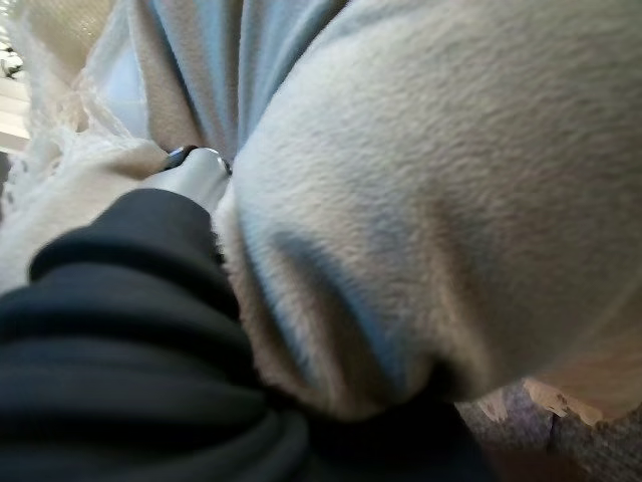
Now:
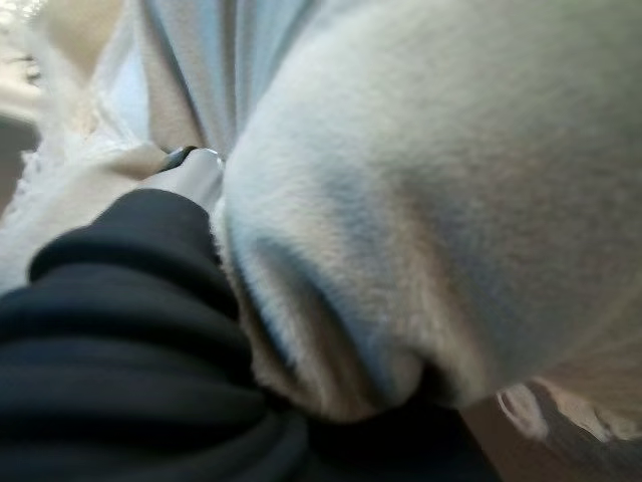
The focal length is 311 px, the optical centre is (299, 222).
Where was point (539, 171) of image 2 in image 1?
moved
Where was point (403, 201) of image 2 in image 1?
moved
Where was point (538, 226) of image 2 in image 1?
moved
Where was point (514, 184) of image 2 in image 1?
moved
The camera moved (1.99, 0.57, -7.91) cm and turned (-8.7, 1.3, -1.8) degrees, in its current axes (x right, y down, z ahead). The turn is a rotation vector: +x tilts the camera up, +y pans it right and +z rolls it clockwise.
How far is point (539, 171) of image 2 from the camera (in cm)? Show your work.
Same point in image 1: it moved, so can't triangulate
Depth ≈ 5.7 cm
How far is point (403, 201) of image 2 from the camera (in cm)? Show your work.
Same point in image 1: it moved, so can't triangulate
Depth ≈ 6.0 cm
